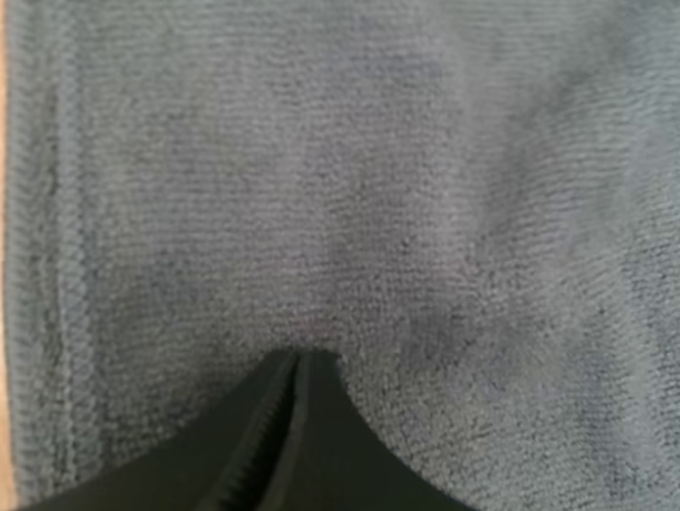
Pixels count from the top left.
depth of the towel seen at (465,111) ... 0.137 m
depth of the spot at pixel (161,352) ... 0.120 m
depth of the spot at pixel (596,30) ... 0.147 m
depth of the spot at pixel (257,56) ... 0.125 m
